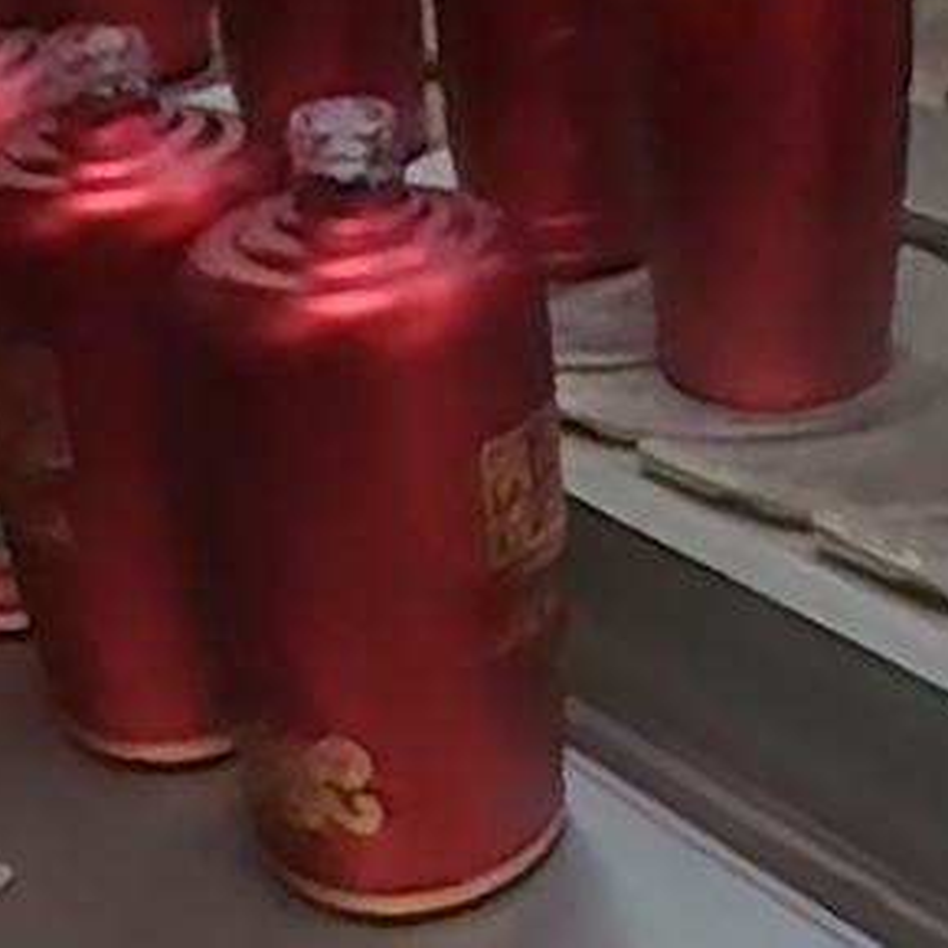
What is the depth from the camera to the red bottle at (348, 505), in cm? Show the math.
Edge pixels: (342, 97), (410, 917)
Real size across the view ~ 19.3 cm
Size in pixels = sqrt((410 - 342)**2 + (917 - 97)**2) = 823 px
Focal length ~ 2200 px
Depth = focal length * real size / size in pixels = 2200 * 19.3 / 823 = 51.6 cm
